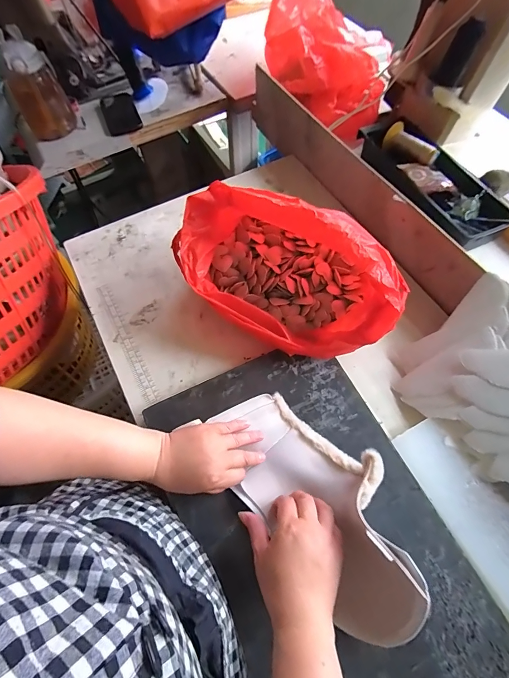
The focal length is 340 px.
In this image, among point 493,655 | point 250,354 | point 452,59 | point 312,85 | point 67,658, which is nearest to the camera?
point 67,658

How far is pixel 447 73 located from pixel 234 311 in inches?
24.75

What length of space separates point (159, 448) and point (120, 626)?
0.21 metres

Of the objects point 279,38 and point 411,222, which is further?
point 279,38

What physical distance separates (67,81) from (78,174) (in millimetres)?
1019

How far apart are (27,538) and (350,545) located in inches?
12.74

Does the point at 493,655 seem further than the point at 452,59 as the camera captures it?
No

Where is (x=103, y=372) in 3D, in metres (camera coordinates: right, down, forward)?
(-0.442, 0.099, 1.006)

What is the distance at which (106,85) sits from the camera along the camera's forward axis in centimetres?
96.4

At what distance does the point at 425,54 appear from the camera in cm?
64.2

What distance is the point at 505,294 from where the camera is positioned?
48.4cm

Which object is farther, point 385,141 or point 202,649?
point 385,141

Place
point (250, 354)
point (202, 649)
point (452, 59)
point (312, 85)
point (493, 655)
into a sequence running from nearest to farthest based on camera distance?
point (202, 649) → point (493, 655) → point (250, 354) → point (452, 59) → point (312, 85)

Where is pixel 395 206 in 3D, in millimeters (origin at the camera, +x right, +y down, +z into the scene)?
(238, -224, 578)

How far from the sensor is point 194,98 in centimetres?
90.4

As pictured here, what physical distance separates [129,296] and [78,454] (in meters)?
0.35

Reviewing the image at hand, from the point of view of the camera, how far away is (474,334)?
0.50 metres

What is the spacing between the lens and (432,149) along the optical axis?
68.8 cm

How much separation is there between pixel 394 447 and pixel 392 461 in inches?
0.84

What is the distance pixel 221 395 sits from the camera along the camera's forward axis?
0.51 m

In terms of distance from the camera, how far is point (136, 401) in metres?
0.54

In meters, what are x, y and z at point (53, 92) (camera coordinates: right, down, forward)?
(-0.521, -0.640, 0.891)

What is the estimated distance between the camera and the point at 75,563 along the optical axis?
0.701 feet
